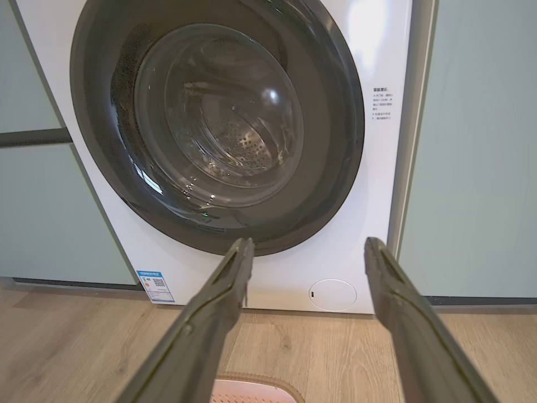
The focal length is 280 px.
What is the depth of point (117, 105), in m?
0.47
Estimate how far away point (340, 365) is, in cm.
59.2
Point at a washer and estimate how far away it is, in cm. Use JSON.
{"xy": [229, 97], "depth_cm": 47.4}
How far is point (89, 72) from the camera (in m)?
0.43
